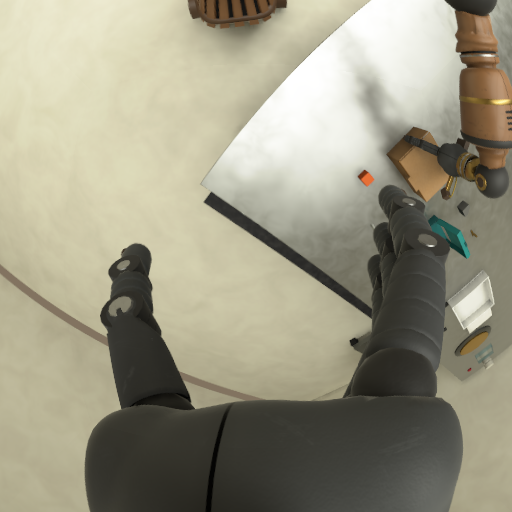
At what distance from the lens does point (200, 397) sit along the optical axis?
285.7cm

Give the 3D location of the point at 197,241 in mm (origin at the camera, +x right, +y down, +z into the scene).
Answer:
(-394, -98, 1614)

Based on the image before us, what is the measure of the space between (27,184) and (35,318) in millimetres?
1658

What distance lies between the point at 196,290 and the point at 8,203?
1.96m

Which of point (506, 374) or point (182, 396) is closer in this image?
point (182, 396)

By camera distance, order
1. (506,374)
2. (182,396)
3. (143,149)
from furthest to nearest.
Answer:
(506,374), (143,149), (182,396)

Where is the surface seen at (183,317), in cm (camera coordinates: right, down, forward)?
(-65.0, 55.2, 208.4)

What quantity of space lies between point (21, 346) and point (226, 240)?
2.59m

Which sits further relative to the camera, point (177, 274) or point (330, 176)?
point (177, 274)

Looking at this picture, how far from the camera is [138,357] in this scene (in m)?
0.07

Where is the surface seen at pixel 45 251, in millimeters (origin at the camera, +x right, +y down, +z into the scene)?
(-1920, -41, 1653)

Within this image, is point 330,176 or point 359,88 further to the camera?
point 330,176

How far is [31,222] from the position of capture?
1473 millimetres

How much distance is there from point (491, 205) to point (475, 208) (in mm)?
103

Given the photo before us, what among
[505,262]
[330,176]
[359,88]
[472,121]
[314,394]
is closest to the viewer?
[472,121]

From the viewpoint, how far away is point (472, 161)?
1.051ft

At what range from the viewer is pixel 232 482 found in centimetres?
2.1

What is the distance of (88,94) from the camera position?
989 millimetres

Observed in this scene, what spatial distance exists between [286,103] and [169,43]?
999 millimetres

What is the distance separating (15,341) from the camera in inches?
63.90

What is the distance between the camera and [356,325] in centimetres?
217.5

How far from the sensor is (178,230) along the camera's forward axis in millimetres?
1562

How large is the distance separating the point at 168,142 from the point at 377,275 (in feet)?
4.57
